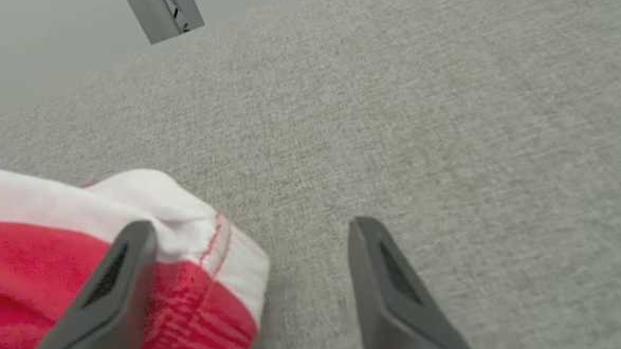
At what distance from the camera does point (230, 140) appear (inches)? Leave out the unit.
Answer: 7.0
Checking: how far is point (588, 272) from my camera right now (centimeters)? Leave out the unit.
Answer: 11.2
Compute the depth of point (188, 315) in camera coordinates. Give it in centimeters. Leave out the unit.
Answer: 9.9
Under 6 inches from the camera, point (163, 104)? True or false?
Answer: False.
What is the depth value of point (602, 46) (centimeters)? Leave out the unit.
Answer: 16.8
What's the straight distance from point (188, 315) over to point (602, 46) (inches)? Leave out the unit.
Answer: 5.7
